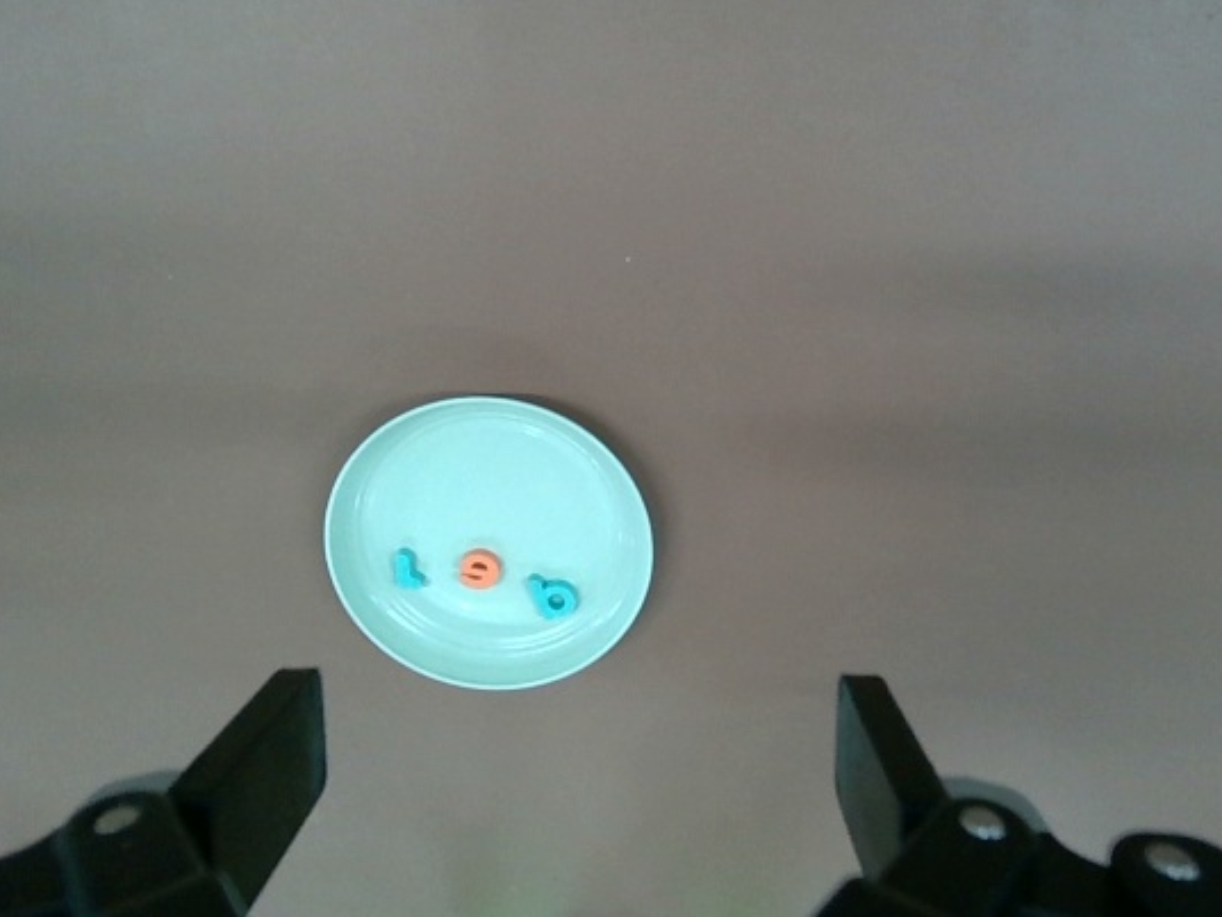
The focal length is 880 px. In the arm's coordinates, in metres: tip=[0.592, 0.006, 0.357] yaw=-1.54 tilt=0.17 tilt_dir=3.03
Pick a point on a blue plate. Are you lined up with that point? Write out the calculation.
Blue plate: pixel (488, 535)
Going straight down, the gripper lands at: (635, 303)
Error right in the image ≈ -0.095 m
Error up in the image ≈ -0.147 m
Image right, in the arm's axes = (cos(yaw), sin(yaw)) = (cos(-1.54), sin(-1.54)) = (0.031, -1.000)
Image up, in the arm's axes = (-sin(yaw), cos(yaw)) = (1.000, 0.031)
Move = error right × image right + error up × image up = -0.095 × (0.031, -1.000) + (-0.147) × (1.000, 0.031) = (-0.150, 0.090) m
Target = tip + move = (0.592, 0.006) + (-0.150, 0.090) = (0.442, 0.096) m
Distance to move = √((-0.150)² + 0.090²) = 0.175 m
Lined up (within 0.02 m)? 0.175 ≥ 0.02, so no
